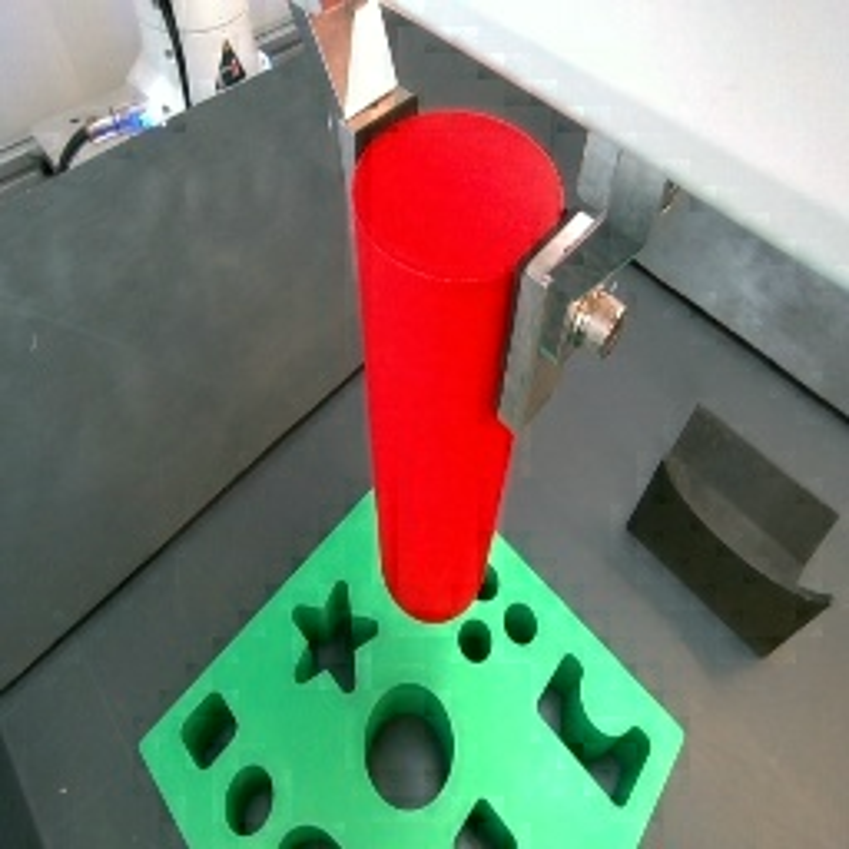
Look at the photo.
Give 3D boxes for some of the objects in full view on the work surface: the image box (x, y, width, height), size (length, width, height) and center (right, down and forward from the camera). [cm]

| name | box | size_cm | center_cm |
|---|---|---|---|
| black curved block | [627, 408, 209, 245] | [11.9, 10.9, 6.5] | [24.6, 5.4, 41.1] |

